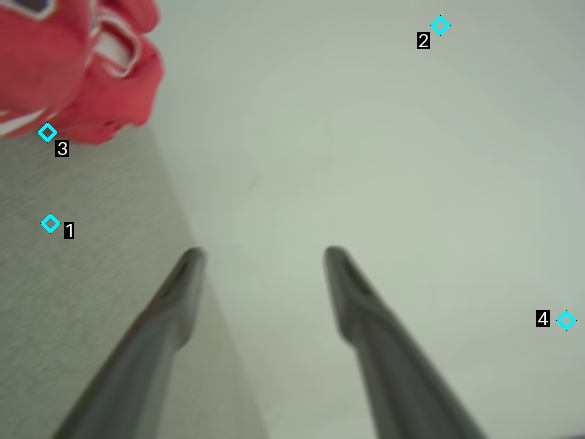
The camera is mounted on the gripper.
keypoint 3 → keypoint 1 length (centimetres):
5.8
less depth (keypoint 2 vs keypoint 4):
keypoint 2
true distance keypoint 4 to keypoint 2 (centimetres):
85.1
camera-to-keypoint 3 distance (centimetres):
16.4
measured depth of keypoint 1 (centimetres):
15.4
